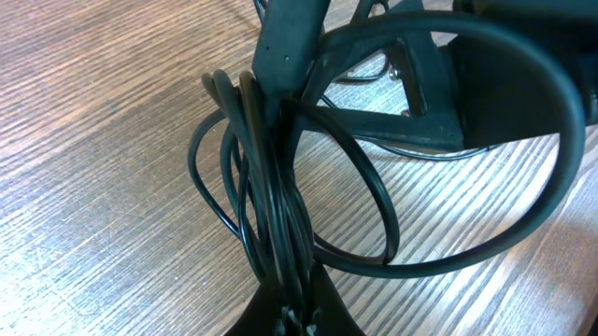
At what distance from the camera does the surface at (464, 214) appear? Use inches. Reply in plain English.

In camera coordinates, the surface at (464, 214) has a depth of 9.2 inches.

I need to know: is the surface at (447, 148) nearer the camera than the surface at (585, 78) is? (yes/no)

no

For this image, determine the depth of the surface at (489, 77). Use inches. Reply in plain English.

In camera coordinates, the surface at (489, 77) has a depth of 4.3 inches.

